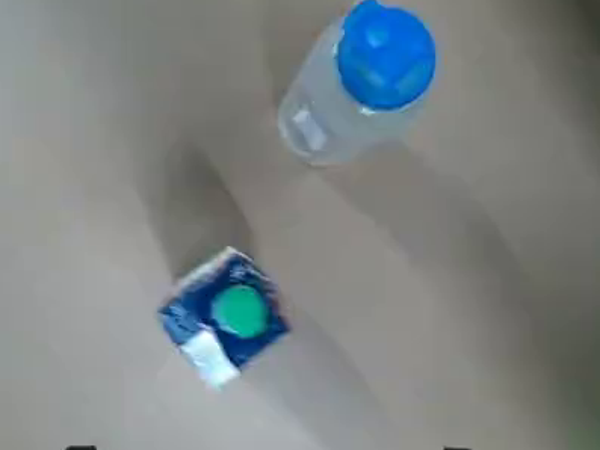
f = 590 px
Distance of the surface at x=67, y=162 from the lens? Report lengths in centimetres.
Somewhere near 57.9 cm.

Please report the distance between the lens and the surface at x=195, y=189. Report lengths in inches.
Approximately 23.5 in.

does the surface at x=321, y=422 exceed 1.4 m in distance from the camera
no

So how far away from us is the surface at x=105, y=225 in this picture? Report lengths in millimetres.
Somewhere near 584 mm.

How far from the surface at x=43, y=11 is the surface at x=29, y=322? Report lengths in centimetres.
It comes to 30.2 cm.

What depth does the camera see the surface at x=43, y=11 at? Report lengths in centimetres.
Somewhere near 57.7 cm.

